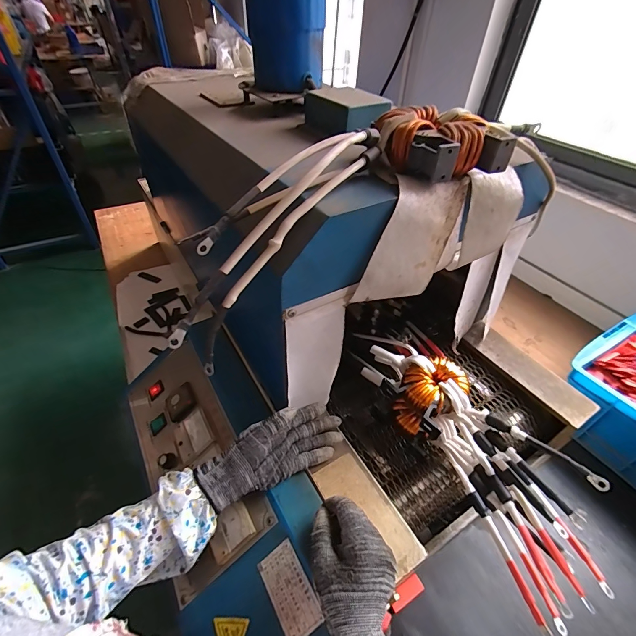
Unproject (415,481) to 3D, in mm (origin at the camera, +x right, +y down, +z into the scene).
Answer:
(136, 228, 470)

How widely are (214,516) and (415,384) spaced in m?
0.300

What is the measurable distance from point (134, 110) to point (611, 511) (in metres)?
1.241

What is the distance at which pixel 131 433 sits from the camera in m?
1.401

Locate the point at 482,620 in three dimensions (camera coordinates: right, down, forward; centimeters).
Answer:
(25.3, 46.4, 51.6)

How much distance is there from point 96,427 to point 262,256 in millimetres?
1508

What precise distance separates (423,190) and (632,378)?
637 millimetres

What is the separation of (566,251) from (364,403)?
2.652 feet

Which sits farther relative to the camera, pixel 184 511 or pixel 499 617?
pixel 499 617

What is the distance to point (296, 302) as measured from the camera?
34.4cm

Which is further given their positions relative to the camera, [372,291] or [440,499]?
[440,499]

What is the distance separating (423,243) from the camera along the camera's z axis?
36.2 centimetres

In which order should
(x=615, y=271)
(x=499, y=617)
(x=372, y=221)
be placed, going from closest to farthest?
(x=372, y=221) → (x=499, y=617) → (x=615, y=271)

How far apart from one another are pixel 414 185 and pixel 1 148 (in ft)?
7.975

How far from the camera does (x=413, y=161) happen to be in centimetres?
34.4

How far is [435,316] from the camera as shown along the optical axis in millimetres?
645

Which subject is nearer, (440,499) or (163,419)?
(440,499)

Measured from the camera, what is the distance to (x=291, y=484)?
16.99 inches

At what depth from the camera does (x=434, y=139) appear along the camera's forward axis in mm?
335

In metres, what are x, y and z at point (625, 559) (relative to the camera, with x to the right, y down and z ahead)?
(0.523, 0.410, 0.573)

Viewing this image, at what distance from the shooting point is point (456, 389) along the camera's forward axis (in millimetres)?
457

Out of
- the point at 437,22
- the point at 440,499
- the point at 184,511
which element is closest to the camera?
the point at 184,511

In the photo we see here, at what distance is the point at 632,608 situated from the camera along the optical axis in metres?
0.524
